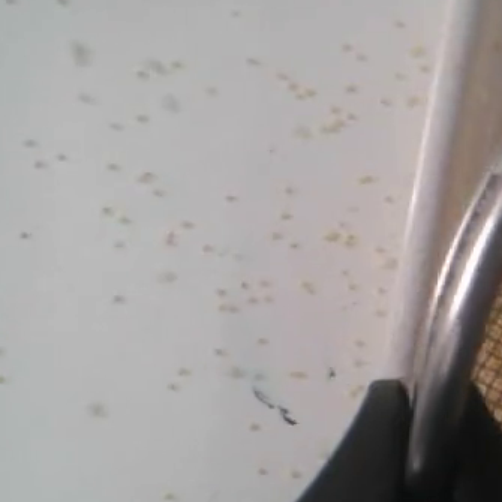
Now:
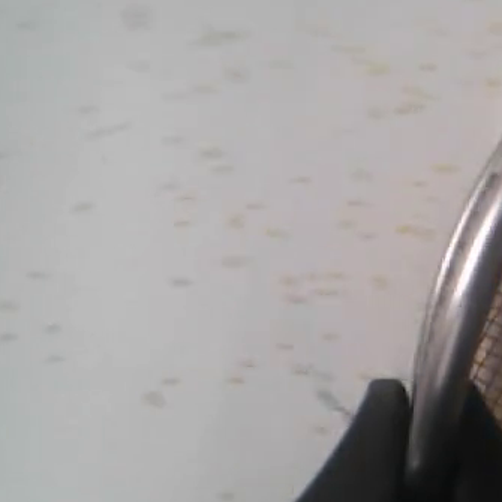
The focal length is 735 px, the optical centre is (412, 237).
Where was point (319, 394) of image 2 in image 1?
[256, 395]
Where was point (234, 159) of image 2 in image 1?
[167, 180]
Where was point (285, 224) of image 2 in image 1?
[218, 238]
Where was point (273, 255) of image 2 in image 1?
[207, 268]
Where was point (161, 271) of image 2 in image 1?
[100, 288]
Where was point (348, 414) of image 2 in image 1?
[284, 414]
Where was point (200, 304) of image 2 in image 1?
[138, 317]
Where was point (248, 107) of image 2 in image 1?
[178, 131]
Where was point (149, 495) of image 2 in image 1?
[95, 501]
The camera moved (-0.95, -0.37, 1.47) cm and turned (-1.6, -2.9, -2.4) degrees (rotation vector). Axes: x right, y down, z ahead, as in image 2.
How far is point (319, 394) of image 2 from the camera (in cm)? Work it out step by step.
Same point in image 1: (256, 395)
Lens distortion: small
Corrected for the turn = (256, 395) rotated by (1.6, 2.9, 2.4) degrees = (289, 366)
Parallax in x = 289 - 319 = -30 px
Pixels from centre = 289 - 412 = -123 px
Depth = (focal length × move right - pixels from centre × move ahead) / parallax = (735 × (-0.95) - (-123) × 1.47) / (-30) = (-698.25 - (-180.81)) / (-30) = -517.44 / (-30) = 17.2 cm
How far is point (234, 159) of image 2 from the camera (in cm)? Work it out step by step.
Same point in image 1: (167, 180)
Lens distortion: small
Corrected for the turn = (167, 180) rotated by (1.6, 2.9, 2.4) degrees = (210, 151)
Parallax in x = 210 - 234 = -24 px
Pixels from centre = 210 - 412 = -202 px
Depth = (focal length × move right - pixels from centre × move ahead) / parallax = (735 × (-0.95) - (-202) × 1.47) / (-24) = (-698.25 - (-296.94)) / (-24) = -401.31 / (-24) = 16.7 cm
